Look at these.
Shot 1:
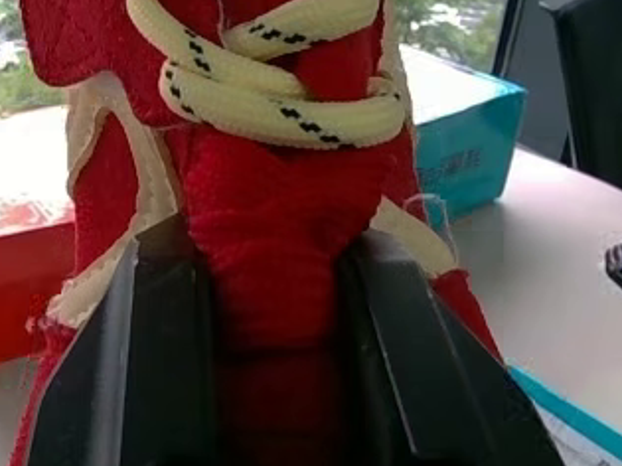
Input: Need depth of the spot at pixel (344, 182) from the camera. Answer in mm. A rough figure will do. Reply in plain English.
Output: Looks like 81 mm.
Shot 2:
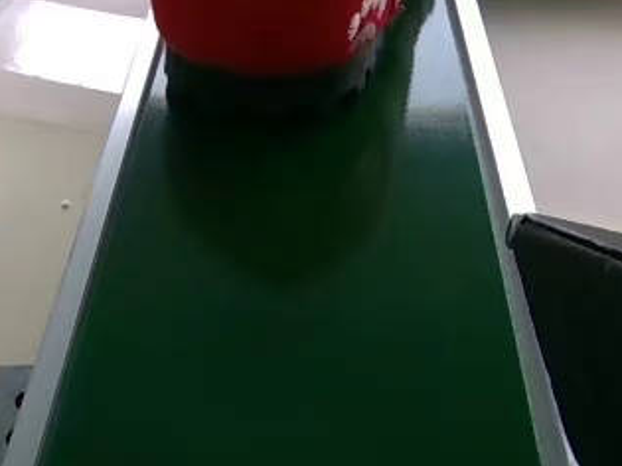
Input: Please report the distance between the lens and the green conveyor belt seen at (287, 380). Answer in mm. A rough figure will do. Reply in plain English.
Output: Close to 121 mm.
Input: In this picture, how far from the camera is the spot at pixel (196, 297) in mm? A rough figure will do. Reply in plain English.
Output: It's 124 mm away.
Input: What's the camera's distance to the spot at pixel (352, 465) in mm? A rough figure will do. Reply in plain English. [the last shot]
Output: The depth is 111 mm.
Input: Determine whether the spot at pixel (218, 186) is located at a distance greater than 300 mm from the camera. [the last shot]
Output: Nope
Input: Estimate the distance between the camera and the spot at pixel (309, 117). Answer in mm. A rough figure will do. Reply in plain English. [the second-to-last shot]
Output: The spot at pixel (309, 117) sits about 80 mm away.
